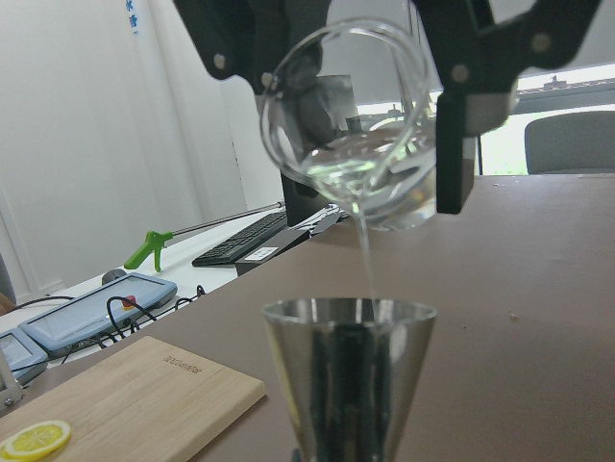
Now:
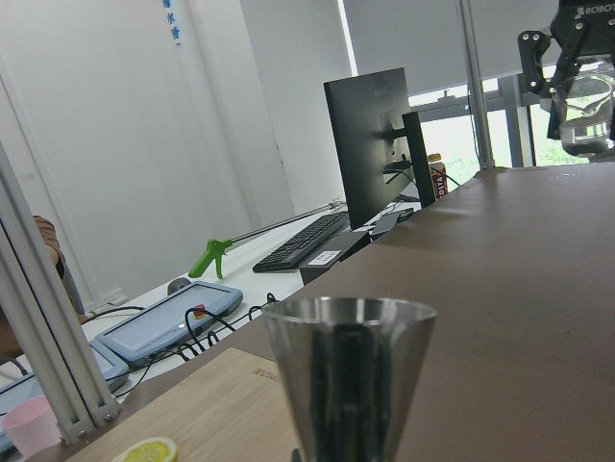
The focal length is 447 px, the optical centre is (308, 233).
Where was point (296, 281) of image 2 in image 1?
[233, 276]
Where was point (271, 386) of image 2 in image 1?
[177, 373]
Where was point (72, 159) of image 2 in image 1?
[15, 142]
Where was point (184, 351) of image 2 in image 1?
[105, 341]
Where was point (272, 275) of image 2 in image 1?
[209, 269]
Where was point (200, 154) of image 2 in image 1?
[153, 146]
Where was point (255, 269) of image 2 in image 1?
[194, 263]
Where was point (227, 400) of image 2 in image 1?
[131, 386]
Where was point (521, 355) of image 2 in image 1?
hidden
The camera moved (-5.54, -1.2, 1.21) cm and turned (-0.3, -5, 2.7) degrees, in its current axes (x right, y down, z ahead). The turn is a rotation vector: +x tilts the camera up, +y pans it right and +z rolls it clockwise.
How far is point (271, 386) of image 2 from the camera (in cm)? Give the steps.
In image 1: (177, 373)
Lens distortion: small
Without the rotation = (177, 373) rotated by (0.3, 5, -2.7) degrees = (225, 373)
Parallax in x = 225 − 271 = -46 px
Pixels from centre = 225 − 308 = -83 px
Depth = (focal length × move right − pixels from centre × move ahead) ÷ parallax = (447 × (-5.54) − (-83) × 1.21) ÷ (-46) = (-2476.38 − (-100.43)) ÷ (-46) = -2375.95 ÷ (-46) = 51.7 cm
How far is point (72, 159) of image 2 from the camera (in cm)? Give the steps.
In image 1: (15, 142)
Lens distortion: small
Without the rotation = (15, 142) rotated by (0.3, 5, -2.7) degrees = (64, 157)
Parallax in x = 64 − 72 = -8 px, too small to triangulate
Depth ≈ 233.6 cm
